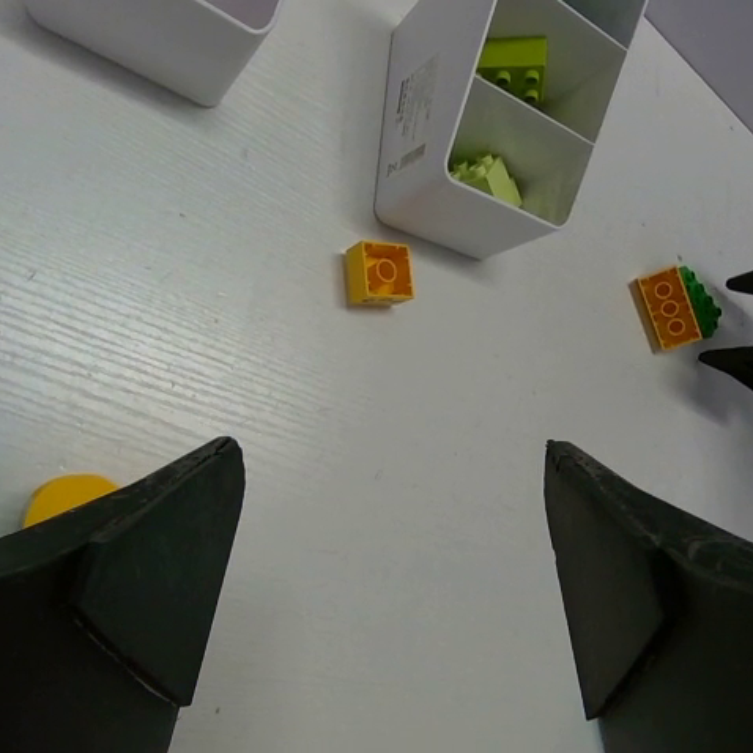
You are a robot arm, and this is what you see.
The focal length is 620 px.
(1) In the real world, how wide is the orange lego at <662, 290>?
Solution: 3.5 centimetres
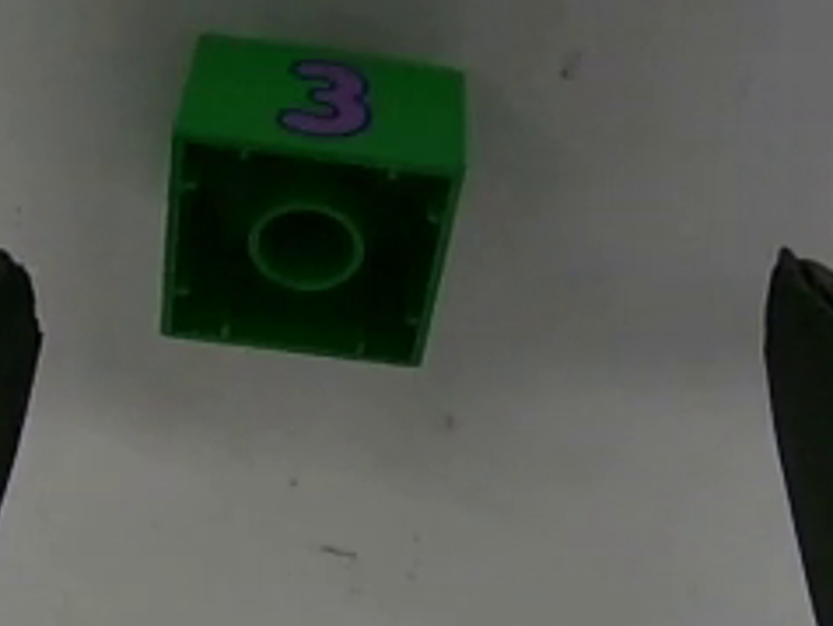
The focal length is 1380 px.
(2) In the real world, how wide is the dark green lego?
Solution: 3.0 centimetres
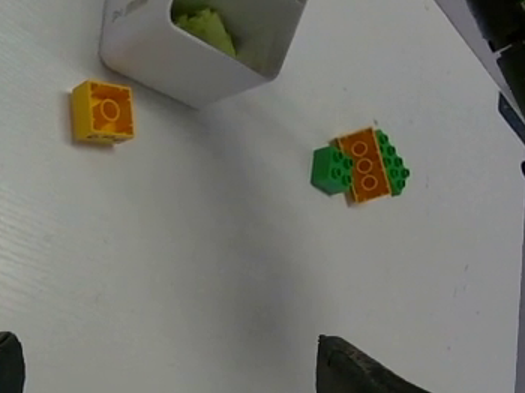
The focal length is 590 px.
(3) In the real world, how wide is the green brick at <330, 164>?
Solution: 3.6 centimetres
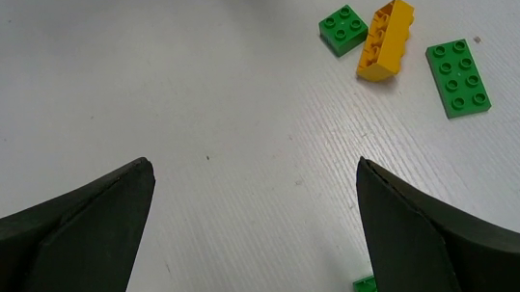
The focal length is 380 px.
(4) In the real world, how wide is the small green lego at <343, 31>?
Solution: 3.5 centimetres
